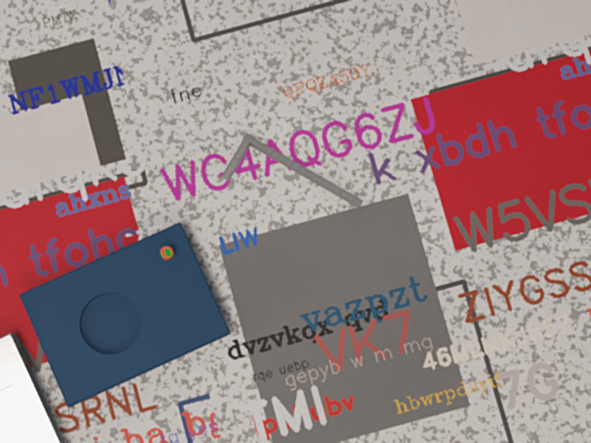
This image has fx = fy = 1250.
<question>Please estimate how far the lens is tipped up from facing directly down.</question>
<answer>7 degrees</answer>
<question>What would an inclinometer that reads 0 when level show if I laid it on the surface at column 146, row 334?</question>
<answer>0 degrees</answer>
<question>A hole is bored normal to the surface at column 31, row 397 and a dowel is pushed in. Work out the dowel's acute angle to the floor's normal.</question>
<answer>1 degree</answer>
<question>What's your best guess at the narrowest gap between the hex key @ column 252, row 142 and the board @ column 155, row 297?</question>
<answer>2 cm</answer>
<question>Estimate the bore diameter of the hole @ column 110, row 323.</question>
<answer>2 cm</answer>
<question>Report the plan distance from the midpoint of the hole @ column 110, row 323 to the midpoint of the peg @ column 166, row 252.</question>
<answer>3 cm</answer>
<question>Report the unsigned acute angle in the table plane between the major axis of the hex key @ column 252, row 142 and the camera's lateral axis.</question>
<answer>30 degrees</answer>
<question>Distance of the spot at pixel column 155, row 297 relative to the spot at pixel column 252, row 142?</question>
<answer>6 cm</answer>
